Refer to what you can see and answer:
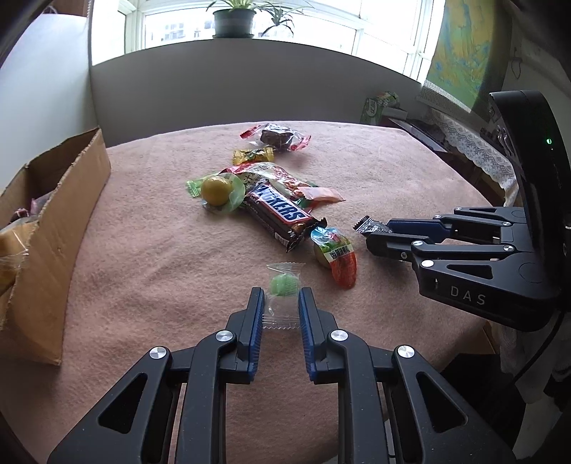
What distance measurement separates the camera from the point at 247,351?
2.87 inches

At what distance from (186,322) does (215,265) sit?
4.6 centimetres

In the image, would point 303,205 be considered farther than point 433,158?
No

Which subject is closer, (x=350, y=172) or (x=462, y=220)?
(x=462, y=220)

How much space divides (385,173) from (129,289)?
327 millimetres

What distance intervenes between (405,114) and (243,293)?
1133 millimetres

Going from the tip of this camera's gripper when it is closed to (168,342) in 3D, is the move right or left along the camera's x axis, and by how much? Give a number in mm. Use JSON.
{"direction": "left", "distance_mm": 66}

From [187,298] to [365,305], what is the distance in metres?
0.119

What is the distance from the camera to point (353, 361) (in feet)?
0.207

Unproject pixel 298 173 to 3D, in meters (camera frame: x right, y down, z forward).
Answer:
(0.020, -0.073, 0.246)

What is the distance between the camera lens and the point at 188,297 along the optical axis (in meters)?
0.128

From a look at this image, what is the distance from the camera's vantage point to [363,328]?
0.127 metres

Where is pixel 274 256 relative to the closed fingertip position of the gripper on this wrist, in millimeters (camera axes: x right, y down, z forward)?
(-5, -21, 29)

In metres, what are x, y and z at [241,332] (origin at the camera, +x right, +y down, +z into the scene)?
(-0.016, 0.038, 0.082)

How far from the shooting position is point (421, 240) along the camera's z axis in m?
0.123

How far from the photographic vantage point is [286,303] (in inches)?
4.42

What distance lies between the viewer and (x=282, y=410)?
0.089m

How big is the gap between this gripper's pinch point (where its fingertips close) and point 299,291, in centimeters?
1.8

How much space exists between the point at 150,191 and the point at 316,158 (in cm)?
20.8

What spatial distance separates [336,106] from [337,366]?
3.264 feet

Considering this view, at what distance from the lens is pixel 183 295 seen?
12.8cm

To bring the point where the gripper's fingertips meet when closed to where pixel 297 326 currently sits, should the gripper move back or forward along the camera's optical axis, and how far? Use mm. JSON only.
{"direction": "back", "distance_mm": 22}

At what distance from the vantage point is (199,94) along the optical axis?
0.594 m

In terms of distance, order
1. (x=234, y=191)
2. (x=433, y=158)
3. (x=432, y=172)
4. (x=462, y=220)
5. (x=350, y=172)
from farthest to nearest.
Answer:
(x=433, y=158) > (x=432, y=172) > (x=350, y=172) > (x=234, y=191) > (x=462, y=220)

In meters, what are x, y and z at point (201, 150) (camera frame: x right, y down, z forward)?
(-0.106, -0.116, 0.263)

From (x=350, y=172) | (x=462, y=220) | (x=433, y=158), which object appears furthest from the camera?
(x=433, y=158)

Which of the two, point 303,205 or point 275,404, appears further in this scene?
point 303,205
